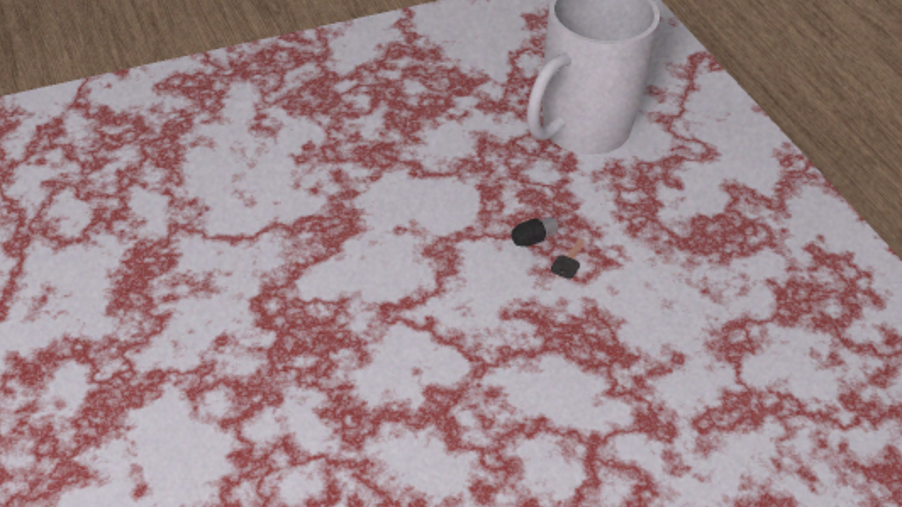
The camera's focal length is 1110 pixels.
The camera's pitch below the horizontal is 46°.
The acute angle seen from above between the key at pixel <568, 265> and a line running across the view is 61°.
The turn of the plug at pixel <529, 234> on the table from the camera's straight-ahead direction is 63°.
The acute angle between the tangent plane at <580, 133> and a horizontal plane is 85°.
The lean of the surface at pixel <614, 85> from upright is 1°.
